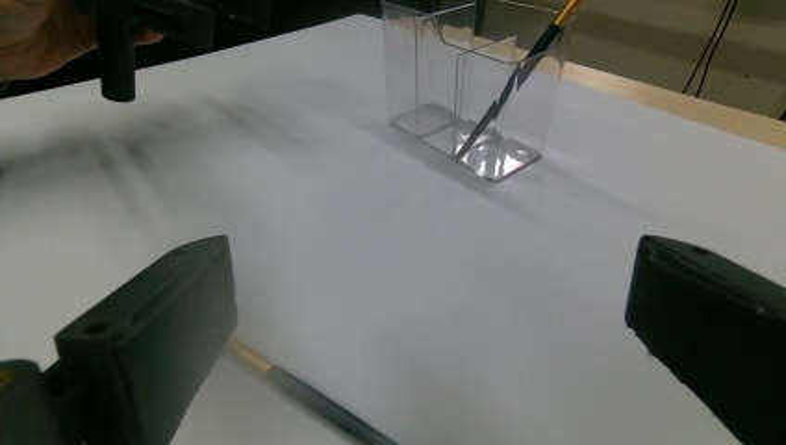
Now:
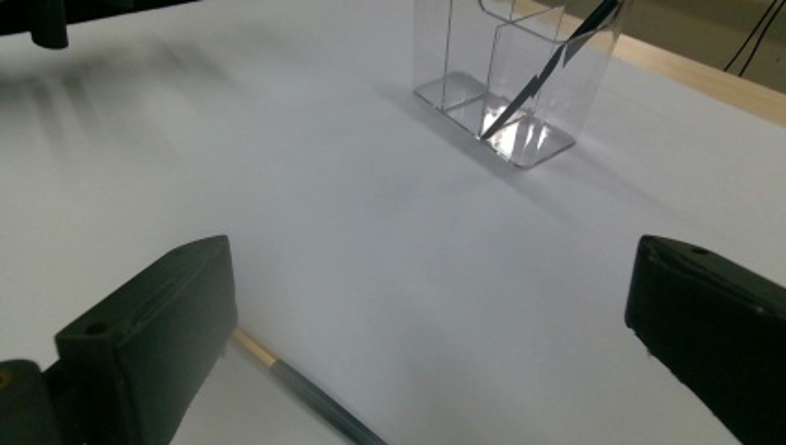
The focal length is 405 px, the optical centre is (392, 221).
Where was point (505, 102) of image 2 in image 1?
[472, 125]
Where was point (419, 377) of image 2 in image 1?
[410, 373]
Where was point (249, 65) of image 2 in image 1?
[235, 109]
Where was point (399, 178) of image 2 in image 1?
[381, 199]
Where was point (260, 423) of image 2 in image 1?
[260, 427]
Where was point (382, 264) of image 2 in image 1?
[370, 275]
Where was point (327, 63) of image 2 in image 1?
[308, 103]
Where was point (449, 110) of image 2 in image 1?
[424, 136]
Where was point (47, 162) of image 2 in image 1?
[44, 205]
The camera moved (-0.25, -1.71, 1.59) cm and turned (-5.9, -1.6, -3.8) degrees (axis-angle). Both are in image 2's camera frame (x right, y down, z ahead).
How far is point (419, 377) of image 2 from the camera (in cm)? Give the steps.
Match in image 1: (410, 373)
Lens distortion: small
Without the rotation = (410, 373) rotated by (5.9, 1.6, 3.8) degrees = (412, 328)
Shift in y = 328 − 377 = -49 px
Pixels from centre = 328 − 221 = 107 px
Depth = (focal length × move down − pixels from centre × move ahead) ÷ shift = (405 × (-1.71) − 107 × 1.59) ÷ (-49) = (-692.55 − 170.13) ÷ (-49) = -862.68 ÷ (-49) = 17.6 cm
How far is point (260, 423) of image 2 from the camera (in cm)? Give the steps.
Match in image 1: (260, 427)
Lens distortion: small
Without the rotation = (260, 427) rotated by (5.9, 1.6, 3.8) degrees = (267, 367)
Shift in y = 367 − 423 = -56 px
Pixels from centre = 367 − 221 = 146 px
Depth = (focal length × move down − pixels from centre × move ahead) ÷ shift = (405 × (-1.71) − 146 × 1.59) ÷ (-56) = (-692.55 − 232.14) ÷ (-56) = -924.69 ÷ (-56) = 16.5 cm
